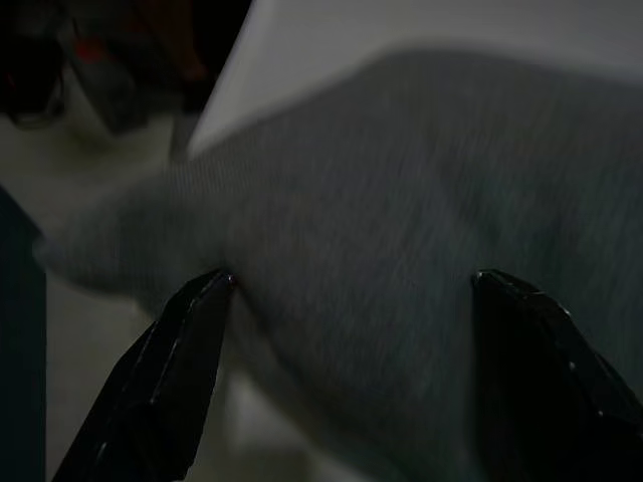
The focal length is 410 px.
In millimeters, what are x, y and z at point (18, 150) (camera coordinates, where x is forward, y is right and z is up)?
(845, -631, 181)

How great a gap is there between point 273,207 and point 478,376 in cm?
6.7

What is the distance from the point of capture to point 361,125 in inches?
5.07

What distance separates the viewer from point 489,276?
99mm

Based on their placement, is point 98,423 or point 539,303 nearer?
point 98,423

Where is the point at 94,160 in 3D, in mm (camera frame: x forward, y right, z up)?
(854, -480, 163)

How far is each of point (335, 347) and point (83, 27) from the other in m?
1.076

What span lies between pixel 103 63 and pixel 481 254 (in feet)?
3.290

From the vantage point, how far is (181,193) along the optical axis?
12.4 centimetres

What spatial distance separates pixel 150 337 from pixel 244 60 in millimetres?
256

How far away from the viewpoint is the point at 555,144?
0.119 meters

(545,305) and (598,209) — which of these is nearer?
(545,305)

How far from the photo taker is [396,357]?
0.095 metres

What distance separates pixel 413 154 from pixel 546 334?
6.1 cm

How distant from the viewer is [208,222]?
116 mm

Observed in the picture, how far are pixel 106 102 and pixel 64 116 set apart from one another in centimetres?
9.5

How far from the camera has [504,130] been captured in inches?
4.87

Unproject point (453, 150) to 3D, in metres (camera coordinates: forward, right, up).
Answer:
(0.121, 0.037, 0.026)

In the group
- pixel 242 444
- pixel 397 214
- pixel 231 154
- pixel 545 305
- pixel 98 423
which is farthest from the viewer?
pixel 242 444

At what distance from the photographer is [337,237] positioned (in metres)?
0.107

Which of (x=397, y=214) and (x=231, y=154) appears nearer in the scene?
(x=397, y=214)

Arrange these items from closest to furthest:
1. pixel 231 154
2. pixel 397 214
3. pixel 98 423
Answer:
1. pixel 98 423
2. pixel 397 214
3. pixel 231 154

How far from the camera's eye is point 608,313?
10.3cm
